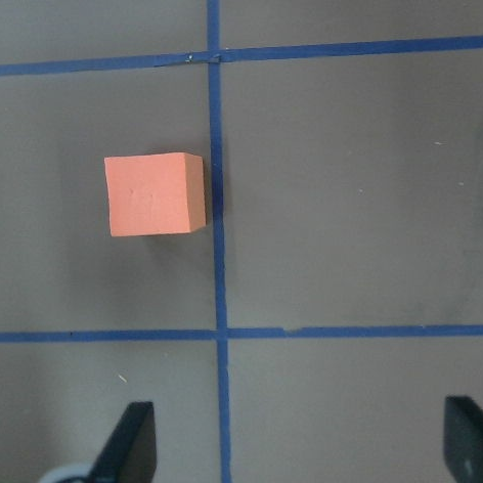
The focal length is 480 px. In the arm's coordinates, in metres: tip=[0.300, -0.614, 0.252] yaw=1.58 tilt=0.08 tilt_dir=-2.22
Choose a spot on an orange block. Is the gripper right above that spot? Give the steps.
Orange block: pixel (155, 190)
Spot straight below the gripper: (296, 290)
Offset right in the image ≈ -0.101 m
Offset up in the image ≈ 0.085 m
Image right, in the arm's axes = (cos(yaw), sin(yaw)) = (cos(1.58), sin(1.58)) = (-0.009, 1.000)
Image up, in the arm's axes = (-sin(yaw), cos(yaw)) = (-1.000, -0.009)
Move = offset right × image right + offset up × image up = -0.101 × (-0.009, 1.000) + 0.085 × (-1.000, -0.009) = (-0.084, -0.102) m
Target = tip + move = (0.300, -0.614) + (-0.084, -0.102) = (0.216, -0.716) m
Length of the move = √((-0.084)² + (-0.102)²) = 0.132 m
Lined up (within 0.02 m)? 0.132 ≥ 0.02, so no
